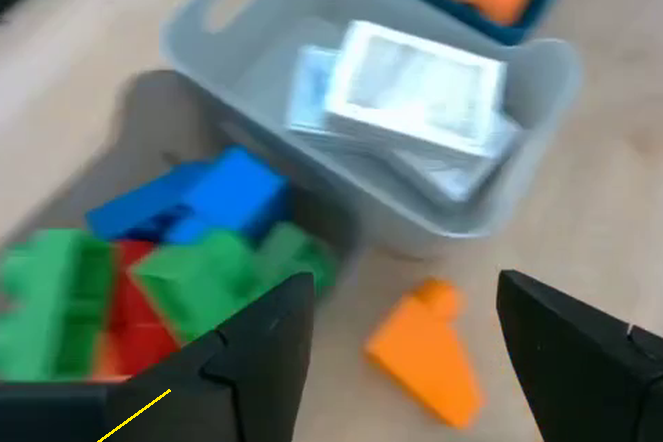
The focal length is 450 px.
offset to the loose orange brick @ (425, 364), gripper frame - right by 0.022 m, down by 0.097 m, forward by 0.091 m
